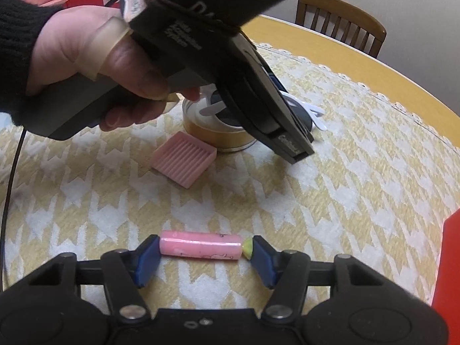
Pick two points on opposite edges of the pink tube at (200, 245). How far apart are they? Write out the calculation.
True span ≈ 1.6 cm
Edge pixels: (200, 258), (201, 233)
Span in the image = √((201 - 200)² + (258 - 233)²) = 25 px
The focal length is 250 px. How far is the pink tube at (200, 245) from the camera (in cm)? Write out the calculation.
Depth = focal length × true span / span in the image = 250 × 1.6 / 25 = 16.0 cm
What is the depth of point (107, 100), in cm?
13.9
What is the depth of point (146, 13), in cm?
7.8
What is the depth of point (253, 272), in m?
0.157
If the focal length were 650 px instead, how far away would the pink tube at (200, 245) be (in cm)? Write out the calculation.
Depth = focal length × true span / span in the image = 650 × 1.6 / 25 = 41.6 cm
